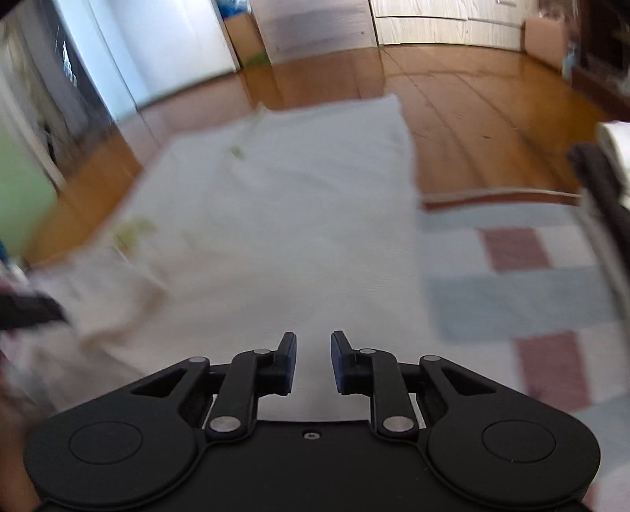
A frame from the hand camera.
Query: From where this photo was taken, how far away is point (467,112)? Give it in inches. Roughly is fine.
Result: approximately 16 inches
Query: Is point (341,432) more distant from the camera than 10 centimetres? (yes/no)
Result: no
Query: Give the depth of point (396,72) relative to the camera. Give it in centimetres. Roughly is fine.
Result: approximately 61 centimetres
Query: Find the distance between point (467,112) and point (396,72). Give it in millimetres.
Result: approximately 308 millimetres
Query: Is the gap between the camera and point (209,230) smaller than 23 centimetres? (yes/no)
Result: no
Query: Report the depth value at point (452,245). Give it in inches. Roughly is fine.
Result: approximately 10 inches
